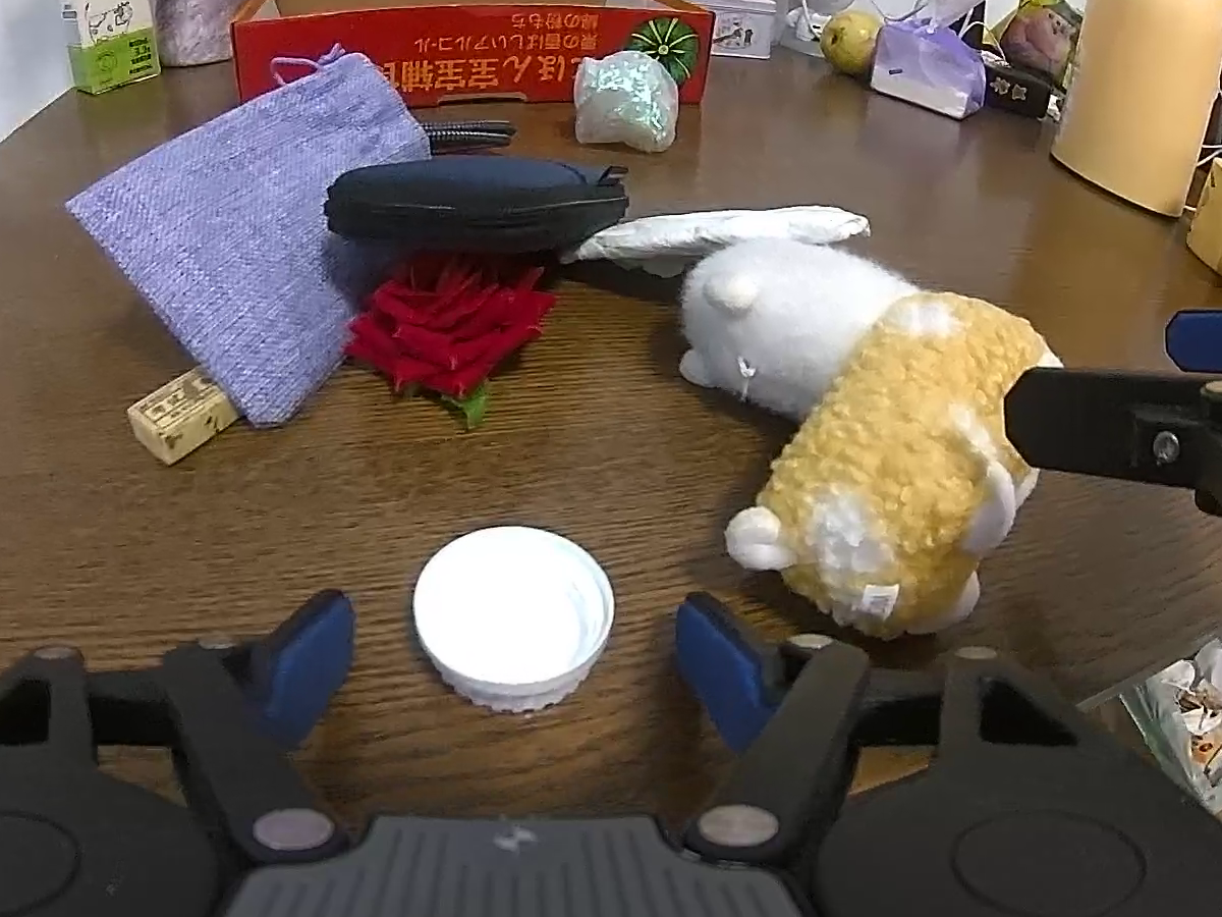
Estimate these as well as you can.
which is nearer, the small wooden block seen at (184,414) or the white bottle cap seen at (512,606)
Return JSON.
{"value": "white bottle cap"}
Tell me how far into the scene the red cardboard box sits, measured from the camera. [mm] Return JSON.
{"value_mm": 443}
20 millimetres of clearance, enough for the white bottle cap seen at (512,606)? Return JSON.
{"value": false}
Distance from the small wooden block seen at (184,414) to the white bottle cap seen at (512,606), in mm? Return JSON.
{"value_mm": 116}
